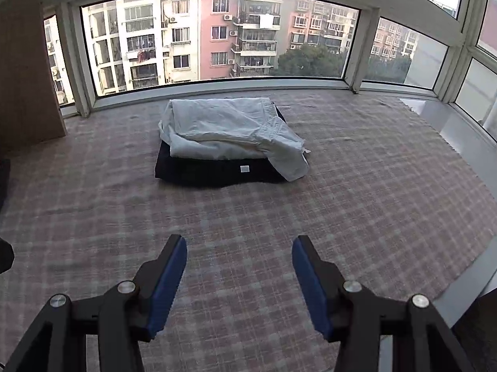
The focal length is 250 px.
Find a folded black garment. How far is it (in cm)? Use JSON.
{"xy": [214, 171], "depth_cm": 44.5}
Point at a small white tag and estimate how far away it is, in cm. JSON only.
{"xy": [244, 169], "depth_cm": 45.2}
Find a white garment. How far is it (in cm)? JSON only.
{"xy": [230, 133], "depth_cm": 46.6}
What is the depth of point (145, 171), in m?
0.456
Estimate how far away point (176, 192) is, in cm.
42.5
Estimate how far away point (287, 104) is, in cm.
66.8
